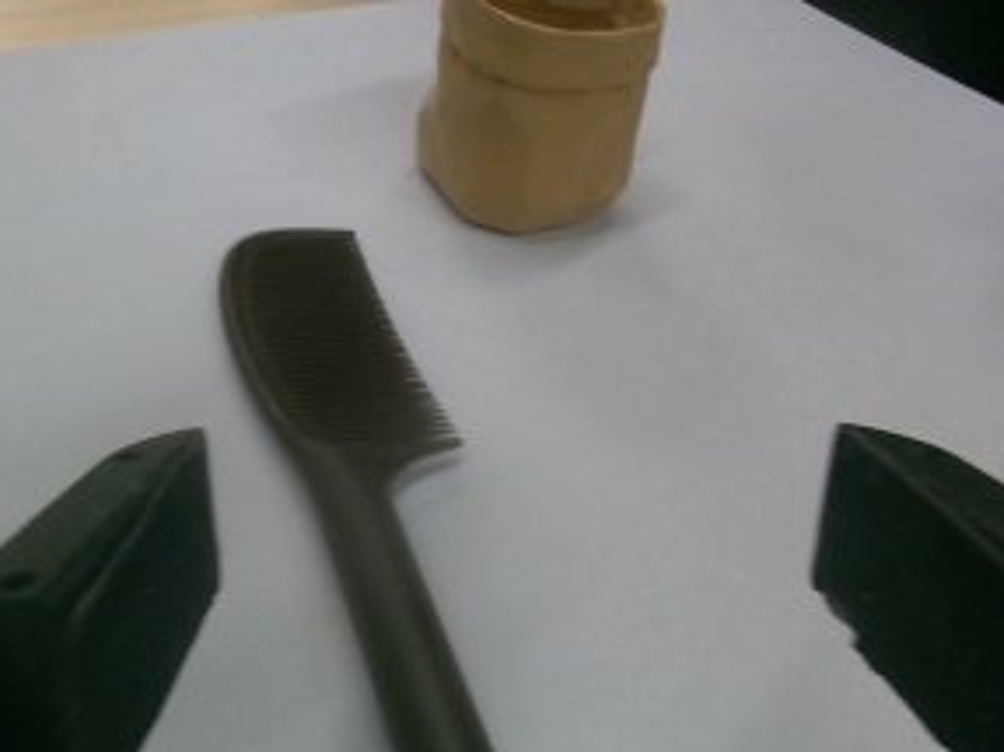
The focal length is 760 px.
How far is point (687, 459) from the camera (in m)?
0.23
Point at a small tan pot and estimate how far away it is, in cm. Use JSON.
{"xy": [529, 113], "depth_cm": 25.1}
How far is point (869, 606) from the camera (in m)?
0.09
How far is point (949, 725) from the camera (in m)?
0.07
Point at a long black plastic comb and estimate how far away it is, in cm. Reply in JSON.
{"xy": [341, 393], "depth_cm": 21.9}
